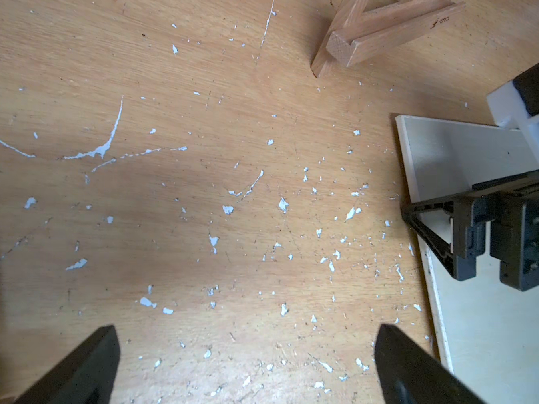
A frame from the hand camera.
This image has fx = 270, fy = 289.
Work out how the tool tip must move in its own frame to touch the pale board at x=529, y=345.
I'd say 32.9 cm to the right, 20.1 cm down and 13.4 cm forward.
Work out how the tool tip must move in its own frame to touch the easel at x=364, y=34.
I'd say 10.8 cm to the right, 9.5 cm up and 20.7 cm forward.
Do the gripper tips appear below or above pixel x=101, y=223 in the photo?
In the photo, the gripper tips are below pixel x=101, y=223.
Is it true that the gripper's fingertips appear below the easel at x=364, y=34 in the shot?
Yes.
